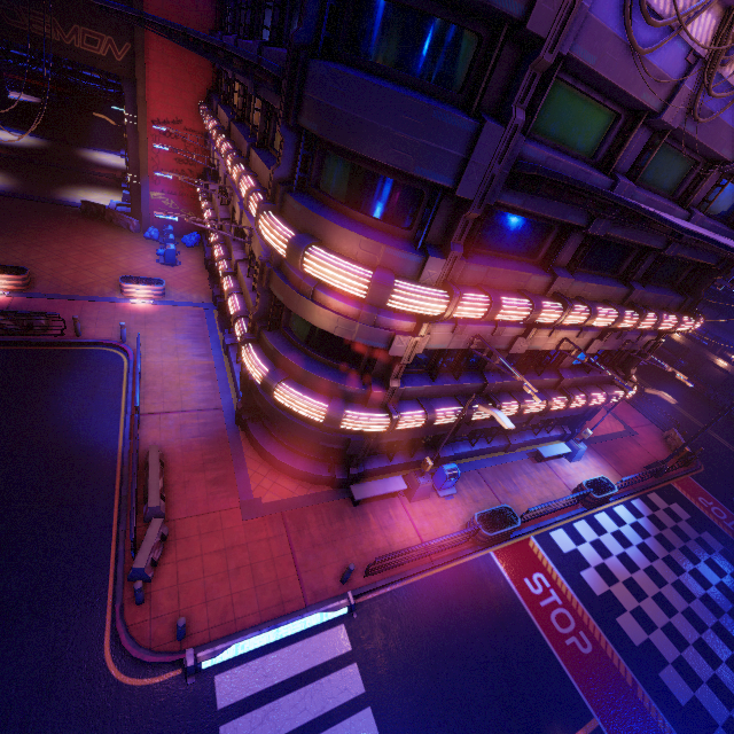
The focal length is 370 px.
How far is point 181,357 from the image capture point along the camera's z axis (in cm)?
1839

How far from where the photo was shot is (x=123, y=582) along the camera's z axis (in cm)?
1051

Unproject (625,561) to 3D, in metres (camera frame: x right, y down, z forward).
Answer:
(12.02, 9.04, 17.06)

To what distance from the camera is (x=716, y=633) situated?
15477 millimetres

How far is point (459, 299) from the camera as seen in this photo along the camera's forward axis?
9773mm

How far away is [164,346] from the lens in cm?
1859

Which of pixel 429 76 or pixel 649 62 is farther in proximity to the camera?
pixel 649 62

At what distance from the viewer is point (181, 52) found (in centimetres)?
2227

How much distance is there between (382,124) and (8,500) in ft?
49.9

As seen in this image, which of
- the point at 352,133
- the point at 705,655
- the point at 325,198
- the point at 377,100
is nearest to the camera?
the point at 377,100

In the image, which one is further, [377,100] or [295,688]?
[295,688]

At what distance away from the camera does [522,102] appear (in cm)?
782

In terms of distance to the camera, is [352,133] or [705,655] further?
[705,655]

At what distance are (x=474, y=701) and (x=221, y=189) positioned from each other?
25.2 metres

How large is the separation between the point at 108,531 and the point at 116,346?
9.64m

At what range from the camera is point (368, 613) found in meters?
12.0

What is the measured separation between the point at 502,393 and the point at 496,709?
414 inches

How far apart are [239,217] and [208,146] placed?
12.7 m

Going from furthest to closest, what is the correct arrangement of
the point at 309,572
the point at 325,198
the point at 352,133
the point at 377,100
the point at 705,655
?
the point at 705,655 → the point at 309,572 → the point at 325,198 → the point at 352,133 → the point at 377,100

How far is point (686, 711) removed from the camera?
12633 millimetres

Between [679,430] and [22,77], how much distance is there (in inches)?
3667

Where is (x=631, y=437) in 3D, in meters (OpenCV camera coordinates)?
(18.62, 4.97, 25.84)

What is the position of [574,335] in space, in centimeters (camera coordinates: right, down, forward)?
(857, -131, 1520)
